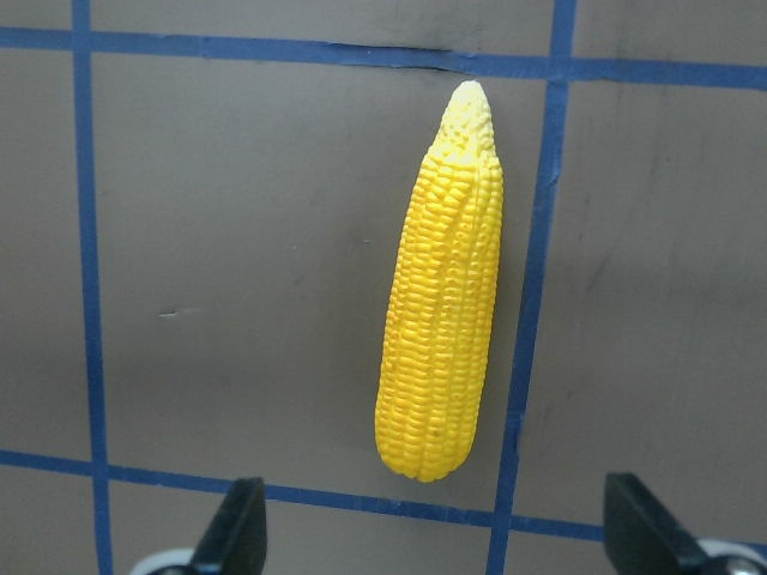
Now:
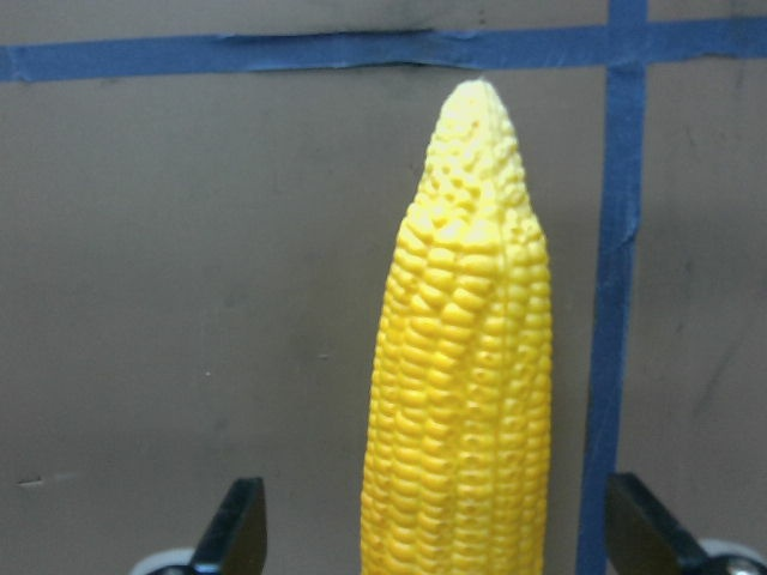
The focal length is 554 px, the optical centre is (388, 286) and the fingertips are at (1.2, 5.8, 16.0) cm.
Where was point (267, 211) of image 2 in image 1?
[343, 148]
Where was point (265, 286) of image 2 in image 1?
[336, 194]
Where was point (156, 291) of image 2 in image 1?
[268, 193]
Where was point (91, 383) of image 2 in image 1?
[219, 250]
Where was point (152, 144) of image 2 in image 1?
[278, 102]
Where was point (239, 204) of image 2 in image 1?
[326, 143]
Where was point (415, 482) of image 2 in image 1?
[420, 294]
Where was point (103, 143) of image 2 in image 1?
[249, 99]
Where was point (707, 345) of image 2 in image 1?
[596, 249]
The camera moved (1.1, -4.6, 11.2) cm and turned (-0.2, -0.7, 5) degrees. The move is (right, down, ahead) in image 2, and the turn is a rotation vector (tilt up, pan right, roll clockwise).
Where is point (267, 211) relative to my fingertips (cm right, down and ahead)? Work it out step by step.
In image 1: (343, 148)
Lens distortion: small
With the camera's turn undone = (343, 148) rotated by (0.2, 0.7, -5) degrees = (338, 150)
Shift in x = 338 - 267 = 71 px
Pixels from centre = 338 - 388 = -50 px
Depth = (focal length * move right - pixels from centre * move ahead) / shift = (554 * 1.1 - (-50) * 11.2) / 71 = (609.4 - (-560)) / 71 = 1169.4 / 71 = 16.5 cm
Right of the camera = (x - centre x) * depth / focal length = (267 - 388) * 16.5 / 554 = -3.6 cm
Down from the camera = (y - centre y) * depth / focal length = (211 - 286) * 16.5 / 554 = -2.2 cm
Offset = (right, down, depth) - fingertips = (-3.6, -2.2, 16.5) - (1.2, 5.8, 16.0) = (-4.8, -8.0, 0.5) cm
Between the fingers? no
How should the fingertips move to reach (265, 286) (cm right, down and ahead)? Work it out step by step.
In image 1: (336, 194)
Lens distortion: small
With the camera's turn undone = (336, 194) rotated by (0.2, 0.7, -5) degrees = (335, 197)
Shift in y = 197 - 286 = -89 px
Pixels from centre = 197 - 286 = -89 px
Depth = (focal length * move down - pixels from centre * move ahead) / shift = (554 * (-4.6) - (-89) * 11.2) / (-89) = (-2548.4 - (-996.8)) / (-89) = -1551.6 / (-89) = 17.4 cm
Right of the camera = (x - centre x) * depth / focal length = (265 - 388) * 17.4 / 554 = -3.9 cm
Down from the camera = (y - centre y) * depth / focal length = (286 - 286) * 17.4 / 554 = 0.0 cm
Offset = (right, down, depth) - fingertips = (-3.9, 0.0, 17.4) - (1.2, 5.8, 16.0) = (-5.1, -5.8, 1.4) cm
Between the fingers? no
